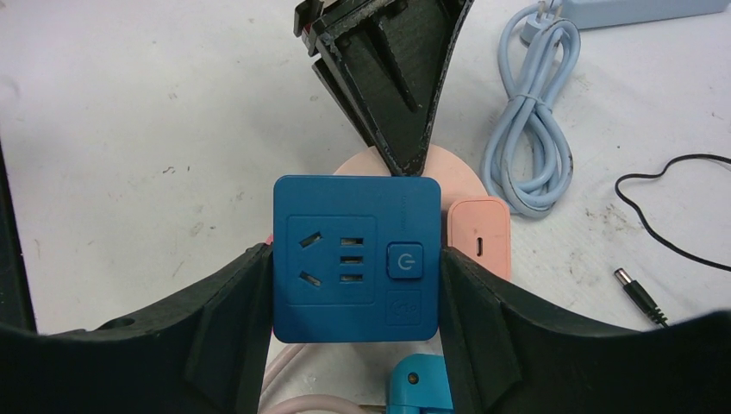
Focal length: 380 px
Find the true width of the dark blue cube adapter. [mm]
Answer:
57
Give the depth of the dark blue cube adapter relative to the camera. [mm]
Answer:
128
